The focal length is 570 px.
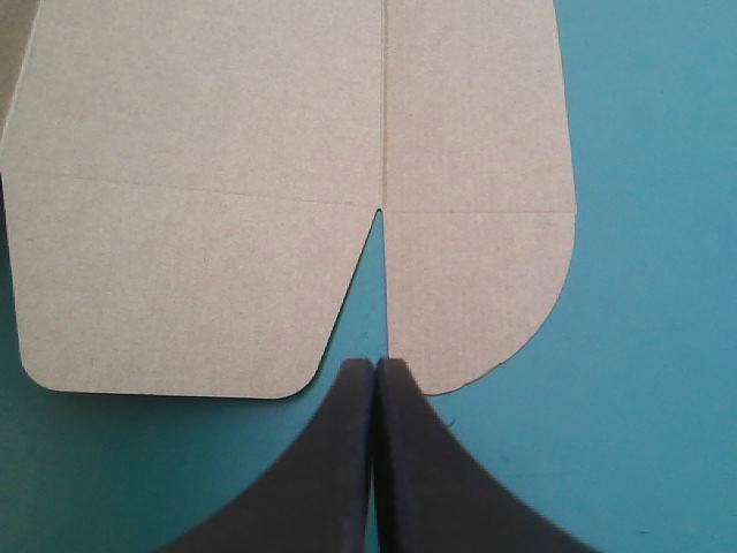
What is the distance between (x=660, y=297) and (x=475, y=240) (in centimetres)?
9.0

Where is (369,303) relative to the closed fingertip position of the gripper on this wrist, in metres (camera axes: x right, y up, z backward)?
(-0.001, 0.007, -0.145)

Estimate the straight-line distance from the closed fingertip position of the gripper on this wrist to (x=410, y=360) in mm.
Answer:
143

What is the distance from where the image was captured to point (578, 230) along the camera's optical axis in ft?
0.938

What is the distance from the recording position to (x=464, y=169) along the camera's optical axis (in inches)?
11.84

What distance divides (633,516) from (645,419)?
0.040m

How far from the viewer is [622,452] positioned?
0.249m

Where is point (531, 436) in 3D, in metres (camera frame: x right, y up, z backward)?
(0.072, -0.082, -0.252)

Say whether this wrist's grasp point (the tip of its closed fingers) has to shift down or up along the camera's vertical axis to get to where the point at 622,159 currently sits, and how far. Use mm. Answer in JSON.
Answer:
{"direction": "up", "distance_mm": 79}

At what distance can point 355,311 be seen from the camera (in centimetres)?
26.5

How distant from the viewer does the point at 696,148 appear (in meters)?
0.298

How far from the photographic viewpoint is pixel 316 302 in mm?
260

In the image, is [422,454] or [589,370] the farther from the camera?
[589,370]

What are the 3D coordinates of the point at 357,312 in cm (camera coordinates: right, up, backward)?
(-0.5, -2.9, -26.5)

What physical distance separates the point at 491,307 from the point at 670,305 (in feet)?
0.273

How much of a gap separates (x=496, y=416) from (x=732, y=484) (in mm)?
101

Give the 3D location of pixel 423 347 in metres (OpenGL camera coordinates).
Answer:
(0.026, -0.046, -0.266)

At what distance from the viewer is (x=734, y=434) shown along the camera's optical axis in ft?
0.817

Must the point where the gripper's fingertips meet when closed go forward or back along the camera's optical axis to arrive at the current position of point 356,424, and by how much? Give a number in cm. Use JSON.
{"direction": "back", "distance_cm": 3.2}

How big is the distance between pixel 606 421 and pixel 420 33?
0.227 metres

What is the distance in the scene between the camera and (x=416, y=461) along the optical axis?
0.080 m

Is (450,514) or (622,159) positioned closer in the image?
(450,514)

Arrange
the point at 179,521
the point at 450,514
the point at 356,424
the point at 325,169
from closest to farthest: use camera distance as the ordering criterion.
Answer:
1. the point at 450,514
2. the point at 356,424
3. the point at 179,521
4. the point at 325,169

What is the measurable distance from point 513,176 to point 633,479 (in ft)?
0.496

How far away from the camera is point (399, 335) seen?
10.50 inches

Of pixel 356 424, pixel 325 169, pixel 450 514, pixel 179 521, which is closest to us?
pixel 450 514
